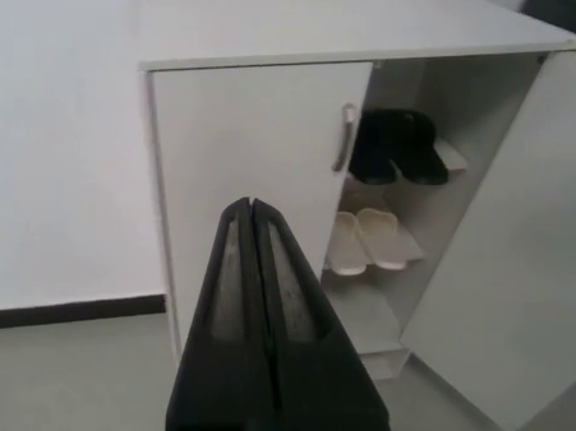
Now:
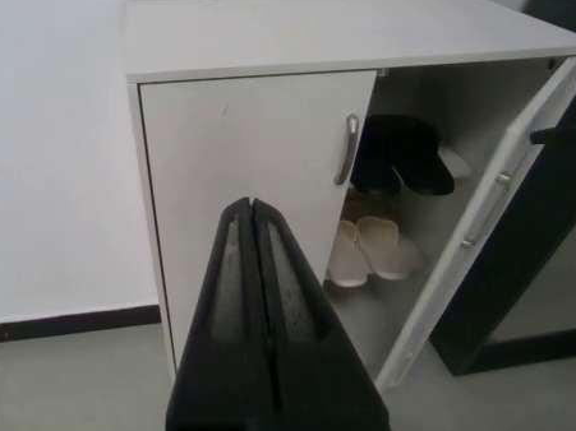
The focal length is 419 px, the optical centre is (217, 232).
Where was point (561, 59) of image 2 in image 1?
[550, 53]
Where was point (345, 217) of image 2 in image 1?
[344, 208]
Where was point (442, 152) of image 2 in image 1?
[438, 145]
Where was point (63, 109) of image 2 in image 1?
[77, 100]
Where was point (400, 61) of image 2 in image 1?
[395, 53]
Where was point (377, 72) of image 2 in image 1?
[373, 63]
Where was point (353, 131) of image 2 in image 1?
[349, 121]
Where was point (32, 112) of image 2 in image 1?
[48, 104]
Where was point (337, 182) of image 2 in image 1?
[335, 169]
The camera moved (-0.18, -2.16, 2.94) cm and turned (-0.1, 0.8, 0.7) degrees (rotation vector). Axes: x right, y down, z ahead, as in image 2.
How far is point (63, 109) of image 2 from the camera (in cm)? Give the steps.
In image 1: (77, 100)
Lens distortion: small
Corrected for the turn = (77, 100) rotated by (0.1, -0.8, -0.7) degrees = (69, 100)
Parallax in y = 100 − 109 = -9 px, too small to triangulate
Depth by eye ≈ 63.8 cm
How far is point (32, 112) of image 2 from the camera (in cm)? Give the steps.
In image 1: (48, 104)
Lens distortion: small
Corrected for the turn = (48, 104) rotated by (0.1, -0.8, -0.7) degrees = (39, 105)
Parallax in x = 39 − 32 = 7 px, too small to triangulate
Depth by eye ≈ 63.5 cm
